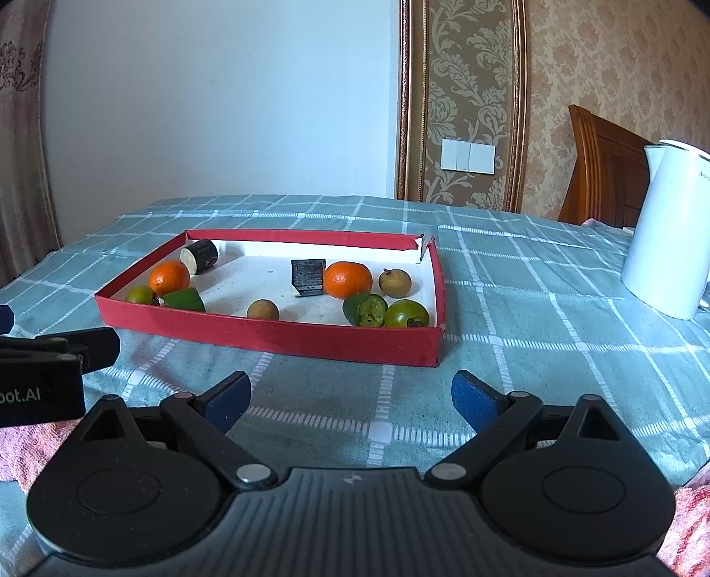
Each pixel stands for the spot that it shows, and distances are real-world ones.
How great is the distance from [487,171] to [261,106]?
690mm

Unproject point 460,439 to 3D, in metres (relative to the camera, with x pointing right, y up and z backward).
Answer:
(0.065, -0.085, -0.178)

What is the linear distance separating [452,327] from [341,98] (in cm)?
81.9

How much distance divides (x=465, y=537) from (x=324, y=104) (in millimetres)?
994

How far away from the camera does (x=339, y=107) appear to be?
845 mm

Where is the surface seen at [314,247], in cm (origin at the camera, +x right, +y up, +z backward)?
(-4.5, 5.9, -39.5)

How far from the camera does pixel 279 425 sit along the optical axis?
7.29 inches

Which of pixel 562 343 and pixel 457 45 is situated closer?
pixel 562 343

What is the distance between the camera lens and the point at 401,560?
0.036 m

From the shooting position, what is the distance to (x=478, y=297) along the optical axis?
12.96 inches

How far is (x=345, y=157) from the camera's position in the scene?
91.9cm

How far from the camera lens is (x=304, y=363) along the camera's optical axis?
237 mm

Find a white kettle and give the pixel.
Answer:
(665, 240)

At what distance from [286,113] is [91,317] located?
78.9 cm

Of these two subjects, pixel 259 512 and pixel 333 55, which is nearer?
pixel 259 512

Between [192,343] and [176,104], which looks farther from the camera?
[176,104]

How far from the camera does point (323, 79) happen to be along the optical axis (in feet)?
2.622

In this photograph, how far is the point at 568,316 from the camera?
29.7cm
